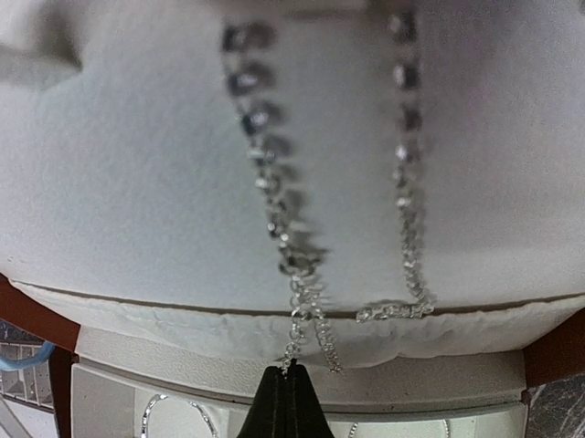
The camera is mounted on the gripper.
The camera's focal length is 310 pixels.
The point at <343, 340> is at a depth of 3 inches.
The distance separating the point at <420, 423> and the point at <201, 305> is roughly 6 inches.
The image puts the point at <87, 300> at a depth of 4 inches.
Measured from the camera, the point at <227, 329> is 3 inches away.
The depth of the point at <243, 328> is 3 inches.
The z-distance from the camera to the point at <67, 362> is 8 inches.
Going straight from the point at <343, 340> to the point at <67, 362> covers 10 inches.
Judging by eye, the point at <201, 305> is 3 inches from the camera.
